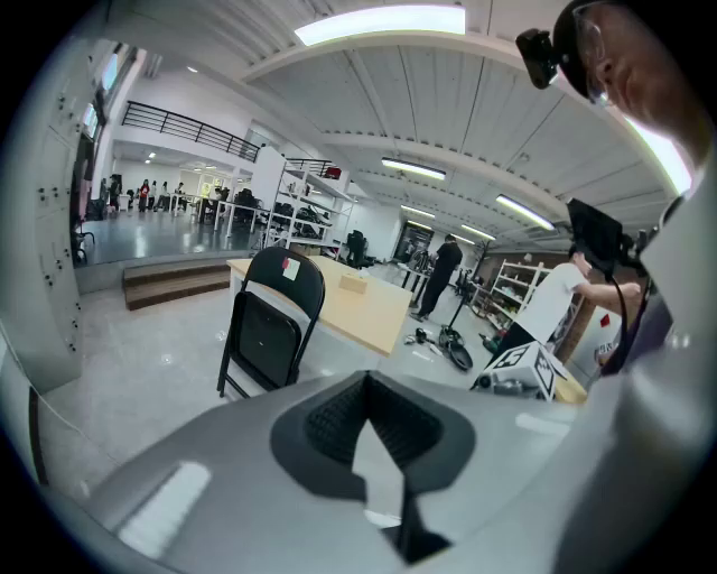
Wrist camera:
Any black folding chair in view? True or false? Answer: true
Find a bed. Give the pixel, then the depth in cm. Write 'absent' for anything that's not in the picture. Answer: absent
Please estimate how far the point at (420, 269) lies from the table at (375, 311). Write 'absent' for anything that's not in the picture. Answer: 248 centimetres
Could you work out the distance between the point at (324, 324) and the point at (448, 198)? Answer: 486 centimetres
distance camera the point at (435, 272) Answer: 290 centimetres
